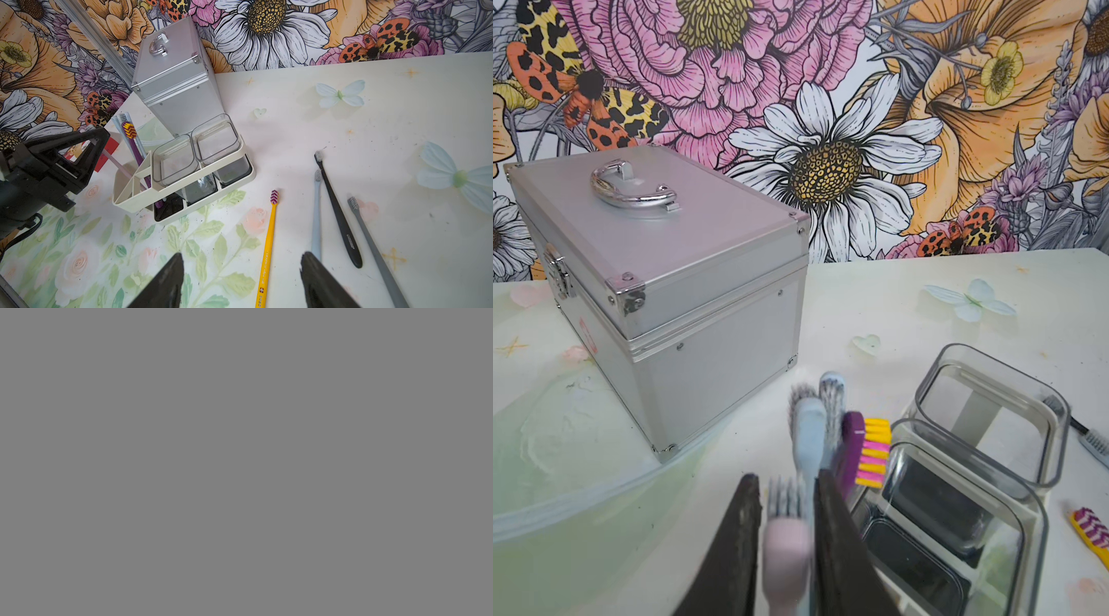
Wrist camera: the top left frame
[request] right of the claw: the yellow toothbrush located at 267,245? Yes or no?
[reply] yes
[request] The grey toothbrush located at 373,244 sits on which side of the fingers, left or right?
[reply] right
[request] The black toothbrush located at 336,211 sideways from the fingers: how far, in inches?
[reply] 6.0 inches right
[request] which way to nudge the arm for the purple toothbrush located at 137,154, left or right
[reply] left
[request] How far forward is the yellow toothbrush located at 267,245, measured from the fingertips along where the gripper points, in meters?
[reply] ~0.132 meters
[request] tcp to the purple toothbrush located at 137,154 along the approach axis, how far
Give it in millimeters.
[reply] ~207 millimeters
